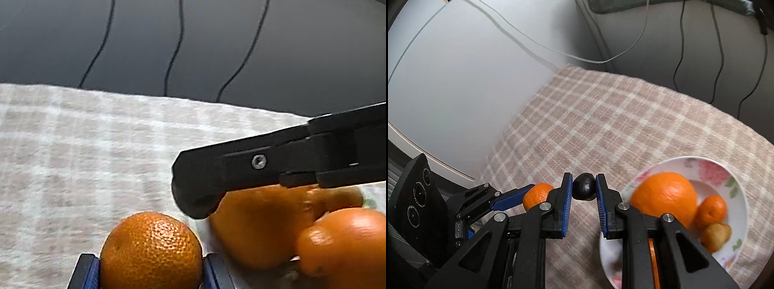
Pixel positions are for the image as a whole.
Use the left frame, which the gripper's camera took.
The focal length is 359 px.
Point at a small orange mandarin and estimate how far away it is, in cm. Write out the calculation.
Position in the image: (151, 264)
Edge pixels: (100, 266), (202, 266)
Size in pixels = 202 - 100 = 102 px
Actual size ~ 3.3 cm
Depth = focal length * actual size / size in pixels = 359 * 3.3 / 102 = 11.6 cm
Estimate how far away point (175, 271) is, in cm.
10.7
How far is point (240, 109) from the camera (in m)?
0.396
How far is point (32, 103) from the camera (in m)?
0.316
